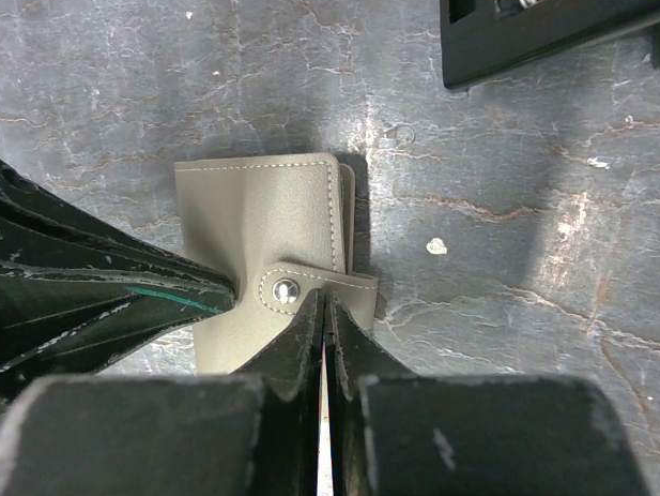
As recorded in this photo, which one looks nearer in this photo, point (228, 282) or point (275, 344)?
point (275, 344)

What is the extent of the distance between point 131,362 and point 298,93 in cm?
17.3

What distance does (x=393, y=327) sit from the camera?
16.4 centimetres

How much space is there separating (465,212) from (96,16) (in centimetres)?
18.5

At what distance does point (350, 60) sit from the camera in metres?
0.15

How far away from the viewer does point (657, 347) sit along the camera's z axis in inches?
5.13

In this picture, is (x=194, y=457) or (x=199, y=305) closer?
(x=194, y=457)

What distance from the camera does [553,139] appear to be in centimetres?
13.0

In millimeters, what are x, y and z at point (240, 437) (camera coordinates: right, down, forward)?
(-7, 14, 31)

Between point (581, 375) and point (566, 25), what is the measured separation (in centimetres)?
11.5

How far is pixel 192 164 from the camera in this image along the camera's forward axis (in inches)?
6.49

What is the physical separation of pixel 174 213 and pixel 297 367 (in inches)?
5.43

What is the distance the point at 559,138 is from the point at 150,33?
168 mm

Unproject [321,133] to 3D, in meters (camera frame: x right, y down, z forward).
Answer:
(-0.003, -0.043, 0.159)

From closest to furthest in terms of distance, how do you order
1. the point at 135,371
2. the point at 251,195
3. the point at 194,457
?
the point at 194,457, the point at 251,195, the point at 135,371

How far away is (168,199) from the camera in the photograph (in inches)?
7.70

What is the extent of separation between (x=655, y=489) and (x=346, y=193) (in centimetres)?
14.5

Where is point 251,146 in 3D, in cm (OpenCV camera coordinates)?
(-3.2, -4.2, 17.2)

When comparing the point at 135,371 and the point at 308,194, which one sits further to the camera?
the point at 135,371

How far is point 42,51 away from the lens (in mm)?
208

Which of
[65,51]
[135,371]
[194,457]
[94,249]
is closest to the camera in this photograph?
[194,457]

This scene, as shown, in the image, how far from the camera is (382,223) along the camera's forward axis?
0.16m

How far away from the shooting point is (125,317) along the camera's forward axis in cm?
14.7
